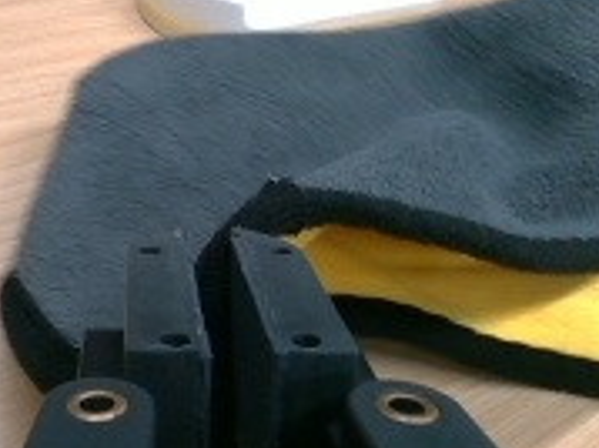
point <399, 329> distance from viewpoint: 21.5cm
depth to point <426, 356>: 21.7cm
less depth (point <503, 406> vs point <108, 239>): point <108, 239>
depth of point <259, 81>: 23.5cm
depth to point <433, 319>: 21.9cm
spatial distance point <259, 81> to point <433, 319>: 9.0cm
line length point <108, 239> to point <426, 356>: 9.8cm
